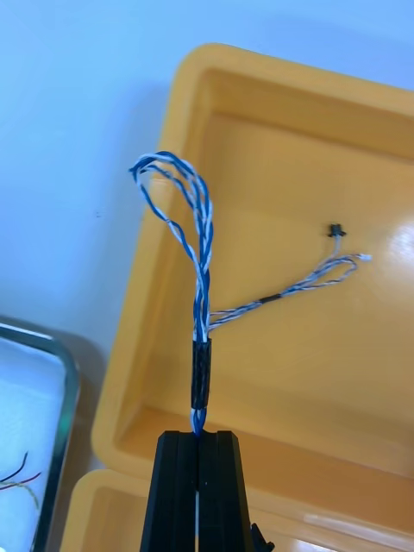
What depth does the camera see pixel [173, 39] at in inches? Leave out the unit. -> 11.1
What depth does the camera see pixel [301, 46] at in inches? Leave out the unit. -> 10.9
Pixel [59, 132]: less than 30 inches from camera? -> Yep
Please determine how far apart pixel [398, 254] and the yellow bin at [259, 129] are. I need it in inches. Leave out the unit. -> 6.2
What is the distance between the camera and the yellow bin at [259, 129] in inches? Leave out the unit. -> 11.1
